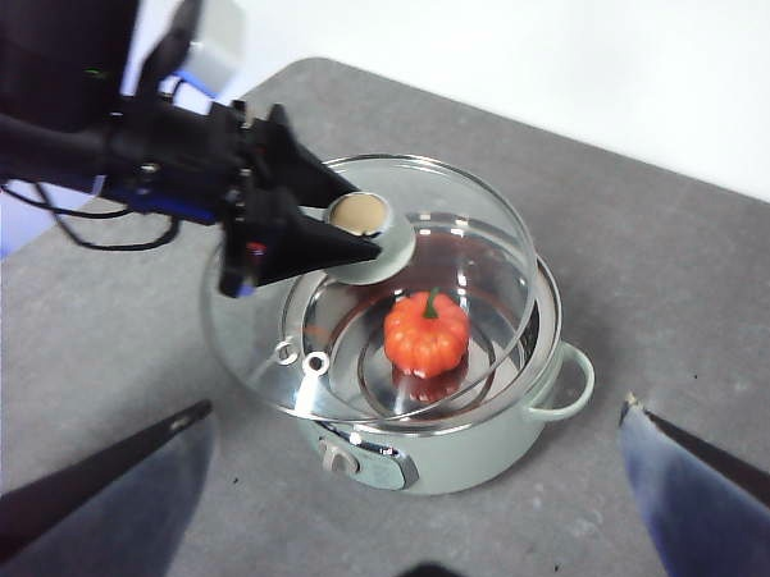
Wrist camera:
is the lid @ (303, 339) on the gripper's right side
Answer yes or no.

No.

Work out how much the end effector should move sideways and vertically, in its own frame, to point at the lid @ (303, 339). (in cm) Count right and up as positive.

[-10.0, -13.6]

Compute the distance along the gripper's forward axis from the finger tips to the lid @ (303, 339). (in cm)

33.8

